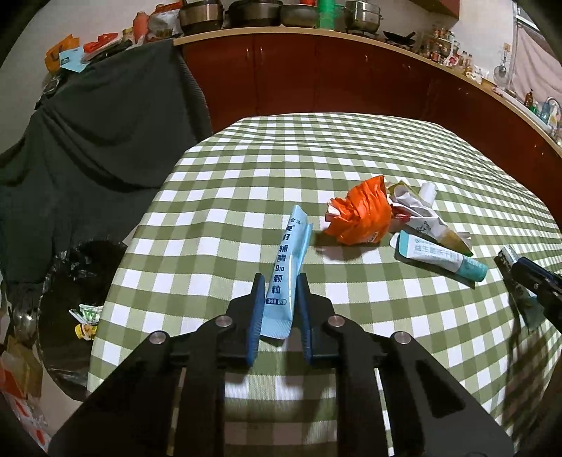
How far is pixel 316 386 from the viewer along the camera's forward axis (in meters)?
0.092

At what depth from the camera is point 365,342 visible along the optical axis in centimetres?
6.4

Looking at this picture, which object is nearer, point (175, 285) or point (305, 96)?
point (175, 285)

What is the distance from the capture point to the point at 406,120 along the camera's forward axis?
0.388m

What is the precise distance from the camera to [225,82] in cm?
90.3

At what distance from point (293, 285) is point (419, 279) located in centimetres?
9.6

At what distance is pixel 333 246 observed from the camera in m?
0.150

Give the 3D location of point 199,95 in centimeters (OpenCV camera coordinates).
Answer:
(-40.7, -65.7, 87.7)

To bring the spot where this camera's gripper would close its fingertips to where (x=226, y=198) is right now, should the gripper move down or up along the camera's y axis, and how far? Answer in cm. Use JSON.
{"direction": "up", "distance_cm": 5.9}

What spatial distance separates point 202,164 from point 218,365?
0.665ft

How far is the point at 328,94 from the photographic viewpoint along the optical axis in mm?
1105

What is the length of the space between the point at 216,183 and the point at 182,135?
104.3 centimetres

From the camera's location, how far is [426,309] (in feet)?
0.384

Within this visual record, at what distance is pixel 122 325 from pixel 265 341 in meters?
0.096

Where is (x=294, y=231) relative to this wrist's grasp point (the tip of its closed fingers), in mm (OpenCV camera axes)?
(8, -32, 6)

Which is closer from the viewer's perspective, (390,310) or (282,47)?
(390,310)

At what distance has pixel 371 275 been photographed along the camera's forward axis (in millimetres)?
135

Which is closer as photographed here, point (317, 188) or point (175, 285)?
point (175, 285)

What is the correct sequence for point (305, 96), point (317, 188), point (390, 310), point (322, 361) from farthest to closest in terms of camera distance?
1. point (305, 96)
2. point (317, 188)
3. point (390, 310)
4. point (322, 361)

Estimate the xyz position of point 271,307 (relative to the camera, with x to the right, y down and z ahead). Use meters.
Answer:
(-0.005, 0.042, 0.109)

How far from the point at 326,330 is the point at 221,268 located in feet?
0.270

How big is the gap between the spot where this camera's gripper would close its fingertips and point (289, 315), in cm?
2.7

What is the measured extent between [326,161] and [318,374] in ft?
0.627

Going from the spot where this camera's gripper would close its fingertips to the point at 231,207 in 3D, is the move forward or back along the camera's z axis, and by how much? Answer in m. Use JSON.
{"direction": "forward", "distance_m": 0.039}

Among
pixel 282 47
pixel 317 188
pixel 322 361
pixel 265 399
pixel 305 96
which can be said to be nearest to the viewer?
pixel 322 361

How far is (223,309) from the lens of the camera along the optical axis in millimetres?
117

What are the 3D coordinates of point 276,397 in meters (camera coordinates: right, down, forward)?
(-0.003, 0.089, 0.088)
